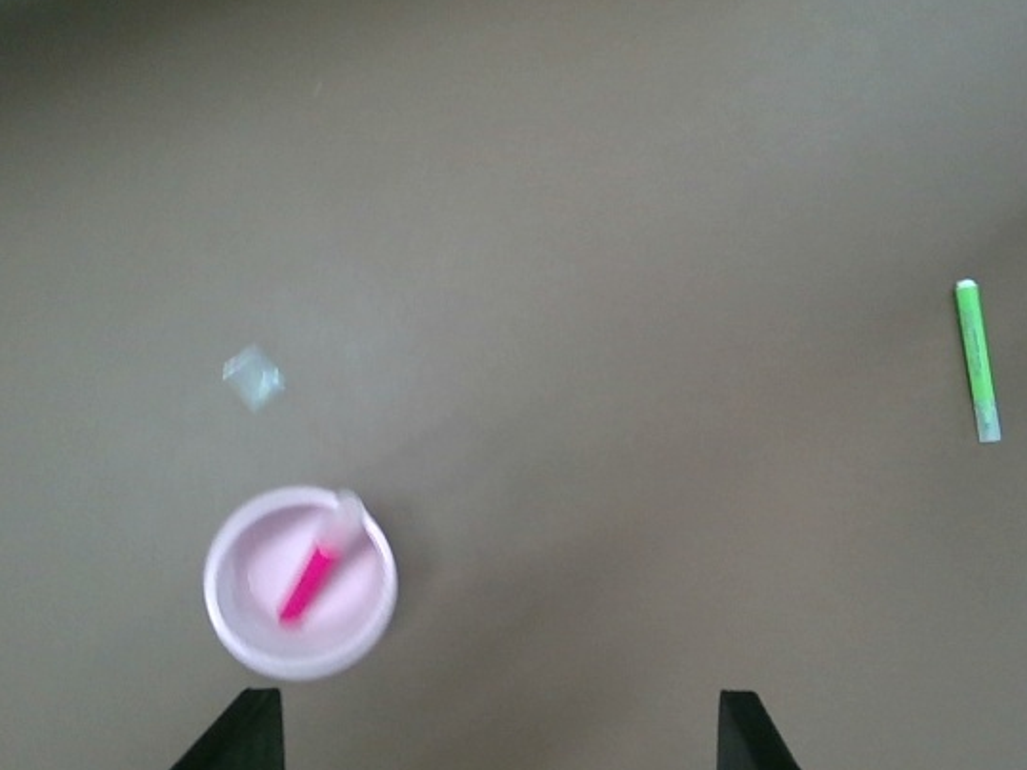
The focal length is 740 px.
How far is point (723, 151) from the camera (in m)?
0.554
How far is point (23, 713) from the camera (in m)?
0.412
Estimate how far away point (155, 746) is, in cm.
42.7
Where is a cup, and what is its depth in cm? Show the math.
Position in the image: (241, 629)
Edge pixels: (257, 498), (343, 669)
Size in the image = √((343 − 257)² + (669 − 498)²) = 191 px
Real size ≈ 10.7 cm
Depth = focal length × real size / size in the image = 740 × 10.7 / 191 = 41.5 cm
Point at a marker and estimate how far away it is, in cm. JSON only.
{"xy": [311, 576], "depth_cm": 41.5}
